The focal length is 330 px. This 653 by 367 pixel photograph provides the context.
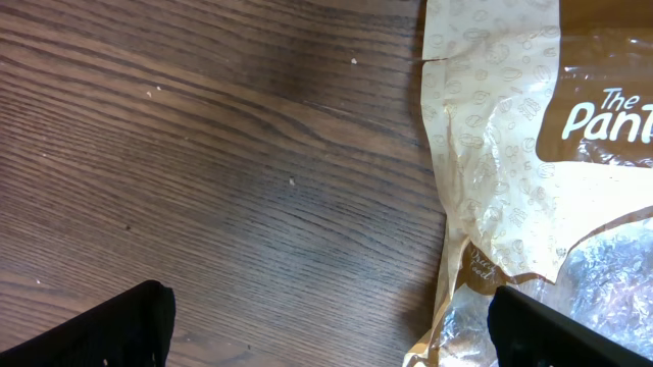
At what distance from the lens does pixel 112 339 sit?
0.239ft

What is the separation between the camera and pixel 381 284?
0.591ft

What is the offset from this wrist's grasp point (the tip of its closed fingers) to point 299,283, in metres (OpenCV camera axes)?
(-0.015, 0.023, 0.093)

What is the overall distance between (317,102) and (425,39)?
0.169 ft

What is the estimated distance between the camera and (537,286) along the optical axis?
132mm

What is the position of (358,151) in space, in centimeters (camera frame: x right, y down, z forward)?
(1.5, -1.5, 15.5)

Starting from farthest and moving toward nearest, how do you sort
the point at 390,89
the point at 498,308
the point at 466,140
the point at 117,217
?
the point at 117,217 > the point at 390,89 > the point at 466,140 > the point at 498,308

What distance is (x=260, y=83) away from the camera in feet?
0.49

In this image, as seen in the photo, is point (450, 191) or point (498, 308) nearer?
point (498, 308)

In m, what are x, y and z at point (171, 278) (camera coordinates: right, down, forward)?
(-0.095, 0.058, 0.202)

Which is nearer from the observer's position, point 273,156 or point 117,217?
point 273,156

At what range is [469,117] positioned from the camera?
0.389ft

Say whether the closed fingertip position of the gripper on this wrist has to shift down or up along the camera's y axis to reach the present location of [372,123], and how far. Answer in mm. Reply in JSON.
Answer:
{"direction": "up", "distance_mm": 61}

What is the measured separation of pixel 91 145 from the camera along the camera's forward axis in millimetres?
175

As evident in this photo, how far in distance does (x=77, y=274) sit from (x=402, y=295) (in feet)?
0.68

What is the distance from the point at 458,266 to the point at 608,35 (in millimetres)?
100

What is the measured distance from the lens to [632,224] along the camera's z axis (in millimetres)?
121

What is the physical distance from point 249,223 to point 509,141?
0.13 metres

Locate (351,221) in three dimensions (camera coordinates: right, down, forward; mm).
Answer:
(12, 19, 169)

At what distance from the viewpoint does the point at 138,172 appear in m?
0.18

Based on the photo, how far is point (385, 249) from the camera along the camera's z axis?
6.76 inches

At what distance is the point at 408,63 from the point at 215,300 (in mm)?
172

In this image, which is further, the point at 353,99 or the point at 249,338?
the point at 249,338

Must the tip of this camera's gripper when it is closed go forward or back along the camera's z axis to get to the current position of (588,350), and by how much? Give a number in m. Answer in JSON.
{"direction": "back", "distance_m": 0.034}

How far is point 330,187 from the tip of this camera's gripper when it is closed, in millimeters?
76

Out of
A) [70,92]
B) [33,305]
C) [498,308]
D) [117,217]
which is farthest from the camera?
[33,305]

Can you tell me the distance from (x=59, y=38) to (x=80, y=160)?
62 mm
